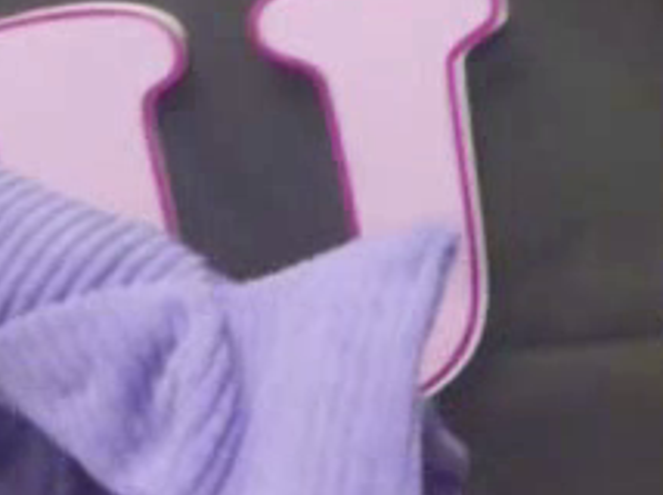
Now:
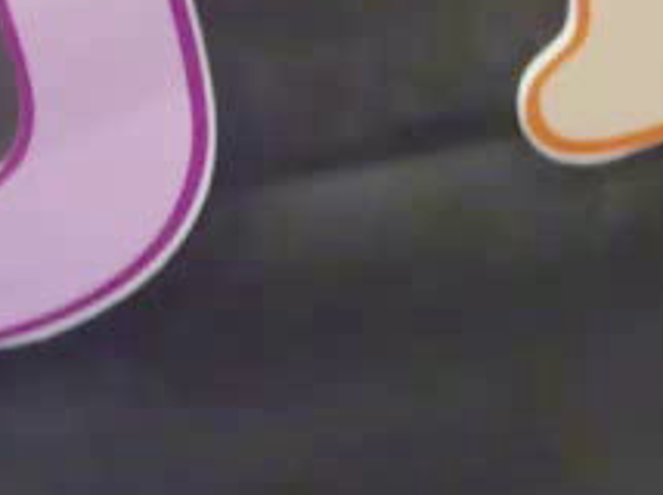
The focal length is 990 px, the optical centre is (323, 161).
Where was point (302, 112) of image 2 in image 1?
[540, 309]
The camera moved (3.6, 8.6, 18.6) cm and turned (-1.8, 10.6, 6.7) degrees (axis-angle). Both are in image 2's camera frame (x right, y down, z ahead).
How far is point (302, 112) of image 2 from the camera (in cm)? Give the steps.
Same point in image 1: (540, 309)
Lens distortion: too large to triangulate
Estimated depth ≈ 33.9 cm
